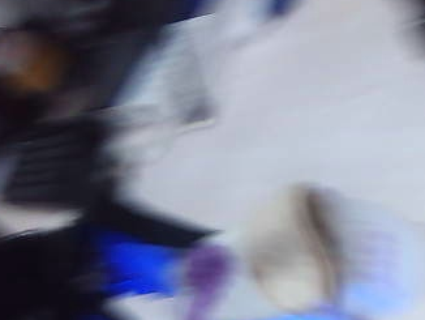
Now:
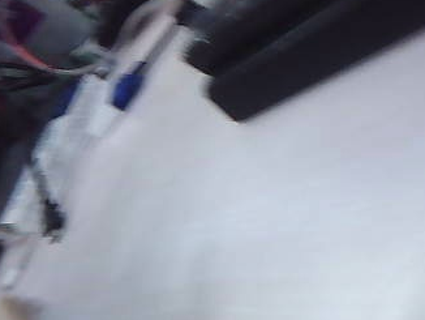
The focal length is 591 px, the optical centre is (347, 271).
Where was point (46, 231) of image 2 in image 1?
[192, 119]
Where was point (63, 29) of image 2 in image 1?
out of view
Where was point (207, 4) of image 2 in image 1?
out of view
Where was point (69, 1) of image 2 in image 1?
out of view
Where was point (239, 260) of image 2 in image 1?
out of view
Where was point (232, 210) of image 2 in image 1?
out of view
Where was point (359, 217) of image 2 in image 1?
out of view
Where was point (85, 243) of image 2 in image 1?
[240, 136]
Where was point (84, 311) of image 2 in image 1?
[248, 194]
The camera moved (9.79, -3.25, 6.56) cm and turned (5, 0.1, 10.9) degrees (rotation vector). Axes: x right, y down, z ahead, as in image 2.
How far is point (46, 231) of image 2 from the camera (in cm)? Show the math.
Same point in image 1: (192, 119)
Lens distortion: small
Without the rotation = (192, 119) rotated by (-5, -0.1, -10.9) degrees = (173, 204)
Shift in x = 173 - 46 = 127 px
Pixels from centre = 173 - 347 = -174 px
Depth = (focal length * move right - pixels from centre * move ahead) / shift = (591 * 9.79 - (-174) * 6.56) / 127 = (5785.89 - (-1141.44)) / 127 = 6927.33 / 127 = 54.5 cm
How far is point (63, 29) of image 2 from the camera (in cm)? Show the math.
Same point in image 1: out of view, so can't triangulate
Estimated depth: about 72.5 cm
